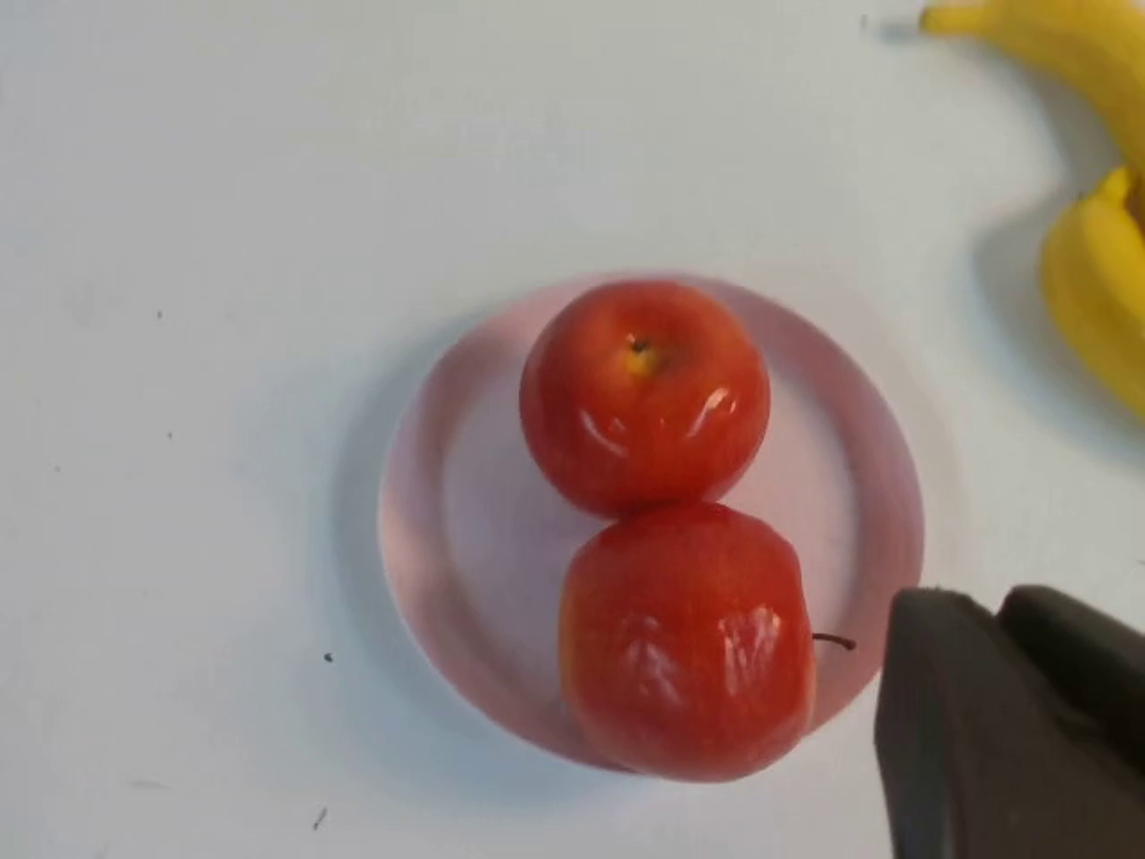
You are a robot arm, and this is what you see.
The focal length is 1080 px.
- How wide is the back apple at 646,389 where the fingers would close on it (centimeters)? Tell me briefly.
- Just about 7.8 centimeters.
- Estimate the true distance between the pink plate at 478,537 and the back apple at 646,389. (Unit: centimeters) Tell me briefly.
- That's roughly 9.4 centimeters.
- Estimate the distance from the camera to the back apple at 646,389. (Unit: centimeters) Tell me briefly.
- I'd say 32.1 centimeters.
